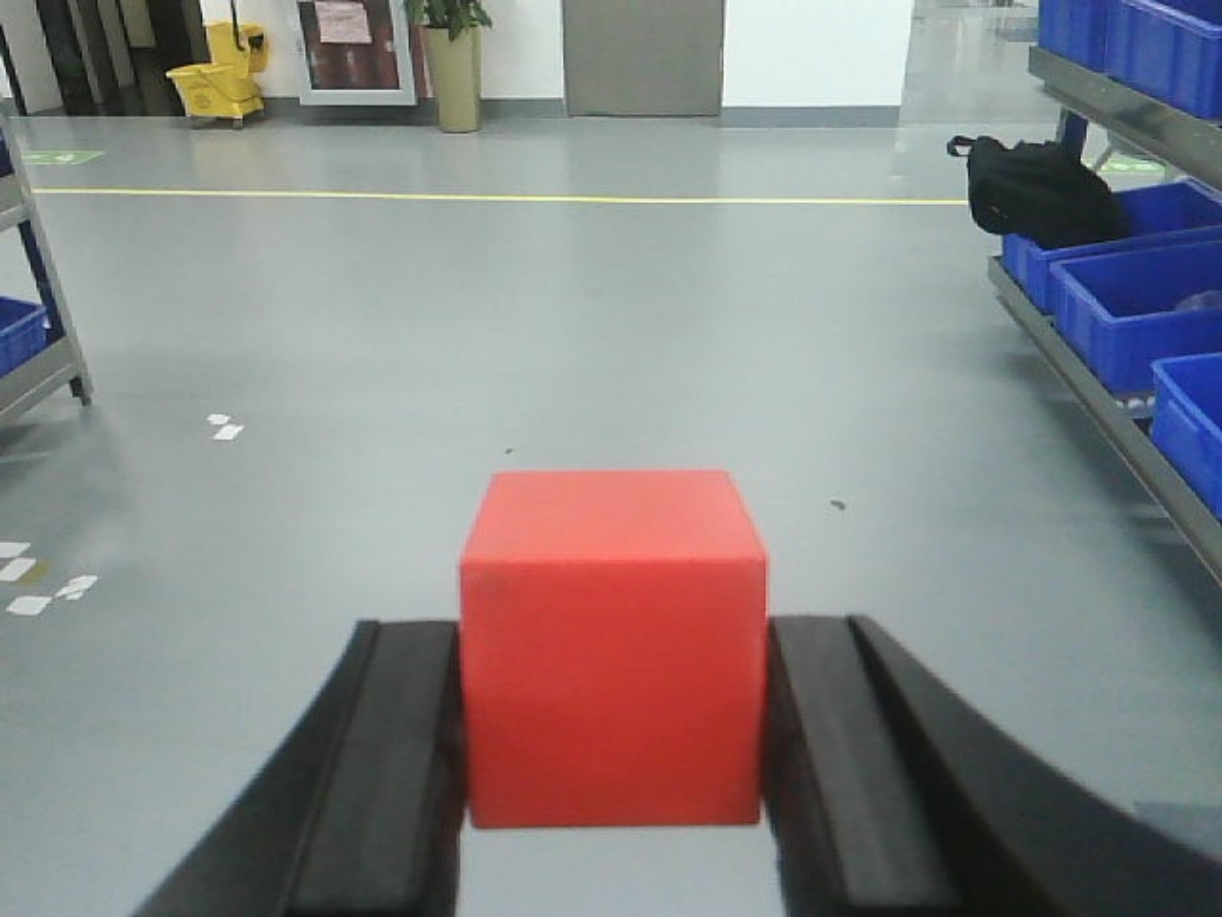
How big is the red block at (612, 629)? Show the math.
Real span: about 4.4 cm
Opposite edges: (612, 472), (612, 824)
Span in pixels = 824 - 472 = 352 px
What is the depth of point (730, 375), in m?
2.397
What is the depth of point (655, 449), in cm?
208.6
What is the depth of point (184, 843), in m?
1.216
